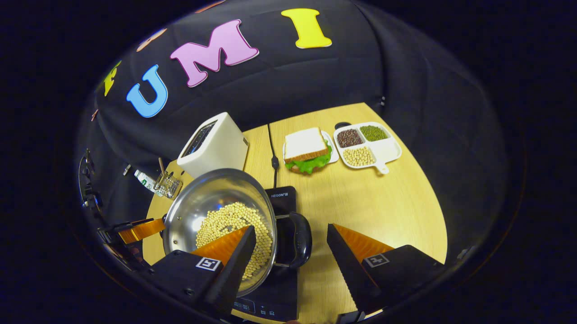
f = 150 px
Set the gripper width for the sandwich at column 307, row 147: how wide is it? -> roughly 10.6 cm
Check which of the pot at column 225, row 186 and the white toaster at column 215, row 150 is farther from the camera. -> It's the white toaster.
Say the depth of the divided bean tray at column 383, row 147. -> The depth is 29.1 cm.
